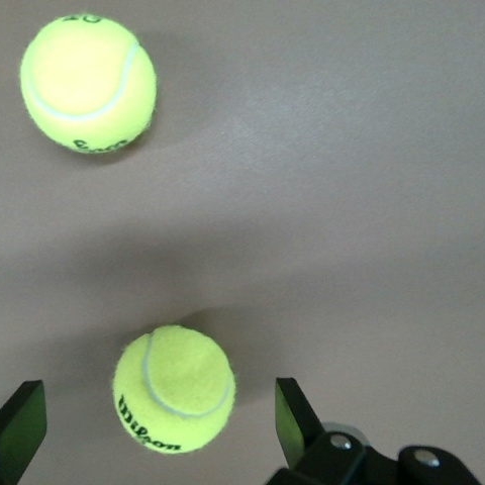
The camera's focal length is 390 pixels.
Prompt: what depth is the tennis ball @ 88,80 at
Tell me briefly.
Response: Maybe 17.8 centimeters.

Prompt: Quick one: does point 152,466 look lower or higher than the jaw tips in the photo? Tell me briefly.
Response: In the photo, point 152,466 appears lower than the jaw tips.

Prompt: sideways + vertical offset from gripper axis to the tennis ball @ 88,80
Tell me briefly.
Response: You'd go 3.4 centimeters left and 13.2 centimeters up.

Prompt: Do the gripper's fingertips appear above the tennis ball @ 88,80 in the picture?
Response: No.

